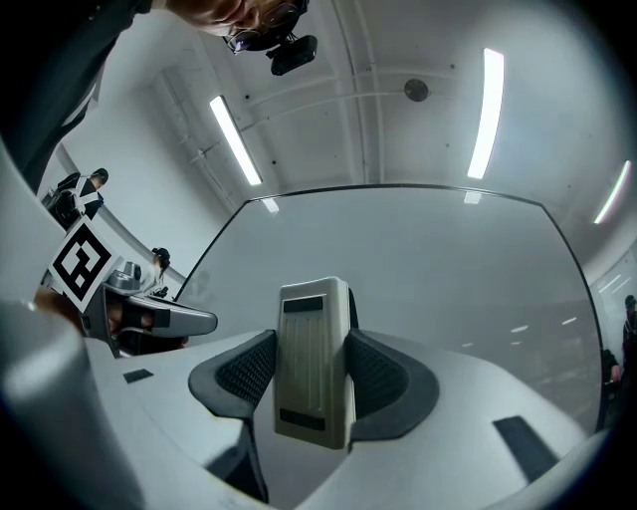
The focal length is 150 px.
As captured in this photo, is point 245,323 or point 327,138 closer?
point 245,323

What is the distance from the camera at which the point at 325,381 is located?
8.1 cm

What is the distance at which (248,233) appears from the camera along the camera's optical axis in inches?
17.73

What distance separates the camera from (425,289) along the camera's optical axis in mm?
219

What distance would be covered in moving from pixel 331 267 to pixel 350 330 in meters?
0.201

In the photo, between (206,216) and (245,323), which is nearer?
(245,323)

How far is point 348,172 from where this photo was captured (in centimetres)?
193.5

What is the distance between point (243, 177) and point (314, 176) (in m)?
1.269

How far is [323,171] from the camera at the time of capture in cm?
201.0

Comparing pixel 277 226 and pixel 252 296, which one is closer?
pixel 252 296

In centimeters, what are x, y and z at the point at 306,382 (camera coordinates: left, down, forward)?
(0.8, 8.7, 8.3)

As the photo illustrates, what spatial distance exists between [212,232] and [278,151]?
183.6 cm

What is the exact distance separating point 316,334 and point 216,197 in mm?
3276

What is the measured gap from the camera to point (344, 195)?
1.419ft

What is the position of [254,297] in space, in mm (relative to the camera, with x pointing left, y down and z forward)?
(135, 91, 297)

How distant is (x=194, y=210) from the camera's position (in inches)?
82.99

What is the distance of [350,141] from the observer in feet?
5.062

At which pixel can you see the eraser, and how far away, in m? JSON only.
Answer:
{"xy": [316, 362], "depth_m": 0.089}
